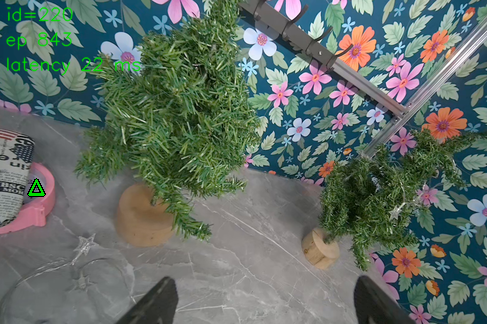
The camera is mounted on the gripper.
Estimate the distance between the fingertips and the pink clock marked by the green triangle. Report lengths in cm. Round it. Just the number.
43
